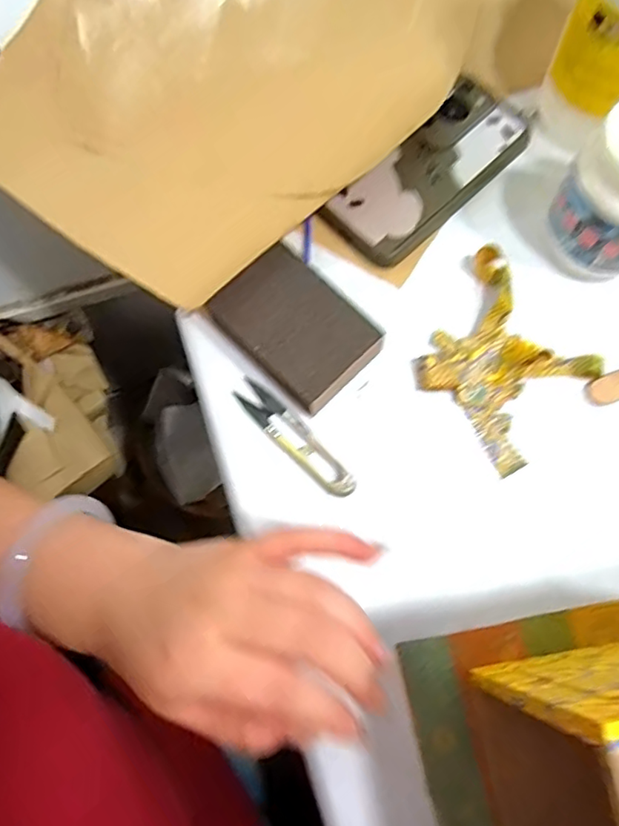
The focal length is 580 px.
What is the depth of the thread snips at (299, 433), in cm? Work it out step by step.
Endpoints: (244, 378), (356, 486)
Actual size: about 10.0 cm
Size in the image = sqrt((356 - 244)^2 + (486 - 378)^2) = 156 px
Distance = focal length * actual size / size in the image = 580 * 10.0 / 156 = 37.2 cm
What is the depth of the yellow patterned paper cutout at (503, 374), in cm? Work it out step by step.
Endpoints: (478, 250), (598, 378)
Actual size: about 11.8 cm
Size in the image = sqrt((598 - 478)^2 + (378 - 250)^2) = 175 px
Distance = focal length * actual size / size in the image = 580 * 11.8 / 175 = 39.1 cm
